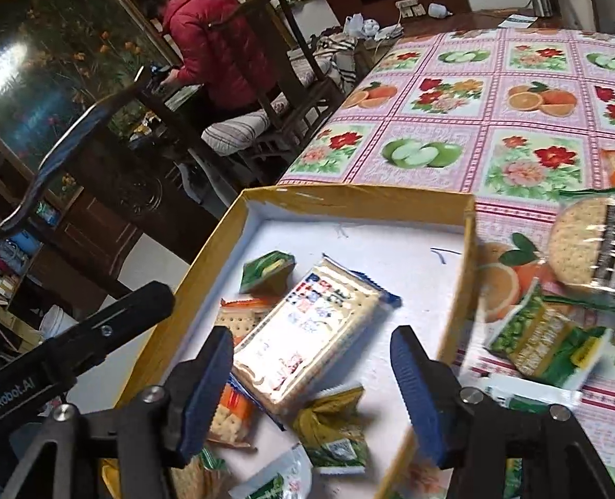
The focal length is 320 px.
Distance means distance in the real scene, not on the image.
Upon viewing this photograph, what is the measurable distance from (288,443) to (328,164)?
27.7cm

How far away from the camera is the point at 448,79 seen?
0.351m

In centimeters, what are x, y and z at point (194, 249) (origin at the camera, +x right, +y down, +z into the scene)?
(-22.4, 0.0, 61.4)

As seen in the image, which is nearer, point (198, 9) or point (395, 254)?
point (395, 254)

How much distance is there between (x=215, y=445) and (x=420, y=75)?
48.6 cm

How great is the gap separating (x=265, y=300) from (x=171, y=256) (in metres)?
1.948

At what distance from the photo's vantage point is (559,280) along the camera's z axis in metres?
0.147

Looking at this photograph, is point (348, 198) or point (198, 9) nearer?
point (348, 198)

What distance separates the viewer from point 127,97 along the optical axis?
509 millimetres

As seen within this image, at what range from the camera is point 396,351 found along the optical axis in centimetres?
10.9

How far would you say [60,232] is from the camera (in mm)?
1974

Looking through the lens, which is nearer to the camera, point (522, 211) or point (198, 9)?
point (522, 211)

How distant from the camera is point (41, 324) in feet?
6.285

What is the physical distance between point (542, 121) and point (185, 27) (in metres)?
1.200

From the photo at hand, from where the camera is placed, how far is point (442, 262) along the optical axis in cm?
21.1

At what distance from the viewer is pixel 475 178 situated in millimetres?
243

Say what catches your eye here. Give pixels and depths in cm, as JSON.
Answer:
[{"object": "white cracker pack", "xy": [307, 328], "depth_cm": 19.9}, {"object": "yellow-rimmed box", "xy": [354, 193], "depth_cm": 24.7}]

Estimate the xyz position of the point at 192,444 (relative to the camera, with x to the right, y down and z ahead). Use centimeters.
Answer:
(-3.0, 5.0, 6.8)
